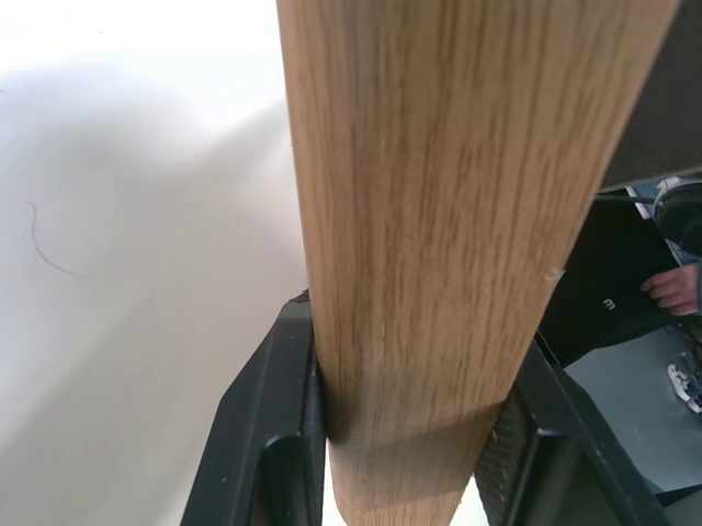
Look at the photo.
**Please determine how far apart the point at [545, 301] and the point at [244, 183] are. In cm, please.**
19.9

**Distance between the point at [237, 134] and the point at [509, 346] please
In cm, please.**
22.3

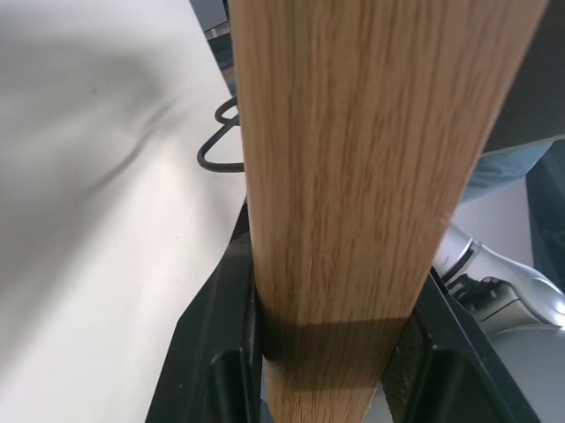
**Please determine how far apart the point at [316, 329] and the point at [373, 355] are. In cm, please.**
1.5

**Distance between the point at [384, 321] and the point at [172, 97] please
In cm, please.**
37.6

